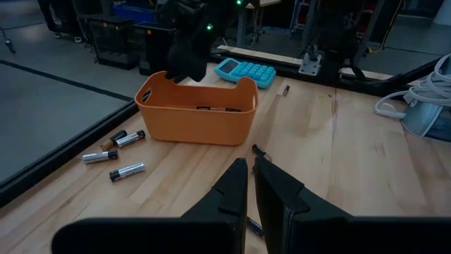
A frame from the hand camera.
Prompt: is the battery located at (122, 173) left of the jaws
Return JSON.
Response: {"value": true}

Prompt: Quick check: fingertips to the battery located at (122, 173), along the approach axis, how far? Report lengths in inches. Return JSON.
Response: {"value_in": 7.6}

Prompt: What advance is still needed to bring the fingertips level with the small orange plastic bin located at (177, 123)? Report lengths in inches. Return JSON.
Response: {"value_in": 10.2}

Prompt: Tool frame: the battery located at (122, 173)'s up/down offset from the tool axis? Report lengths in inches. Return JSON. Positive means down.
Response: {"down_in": 4.7}

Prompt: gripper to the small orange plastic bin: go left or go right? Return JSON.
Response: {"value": "left"}

